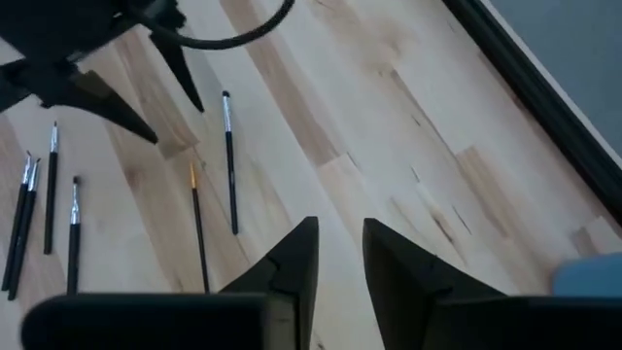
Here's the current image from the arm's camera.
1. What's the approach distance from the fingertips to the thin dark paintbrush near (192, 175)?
20.7 cm
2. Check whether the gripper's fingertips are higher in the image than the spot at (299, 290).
yes
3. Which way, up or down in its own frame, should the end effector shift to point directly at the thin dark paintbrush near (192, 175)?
down
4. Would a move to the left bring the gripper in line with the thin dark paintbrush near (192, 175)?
yes
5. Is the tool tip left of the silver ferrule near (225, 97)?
no
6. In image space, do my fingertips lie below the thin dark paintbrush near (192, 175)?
yes
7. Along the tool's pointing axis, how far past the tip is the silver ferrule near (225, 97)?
25.5 cm
